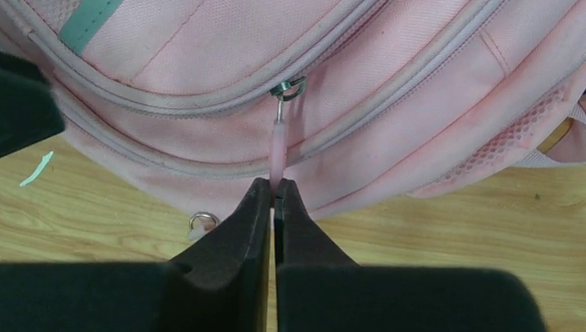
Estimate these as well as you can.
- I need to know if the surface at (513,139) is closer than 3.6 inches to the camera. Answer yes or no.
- No
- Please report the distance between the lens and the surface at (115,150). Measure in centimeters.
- 16.7 centimeters
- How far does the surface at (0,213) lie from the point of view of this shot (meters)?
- 0.296 meters
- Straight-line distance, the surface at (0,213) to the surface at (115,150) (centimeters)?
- 18.8 centimeters
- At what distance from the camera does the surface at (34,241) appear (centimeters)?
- 29.6 centimeters
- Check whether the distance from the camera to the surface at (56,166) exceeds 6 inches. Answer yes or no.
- Yes
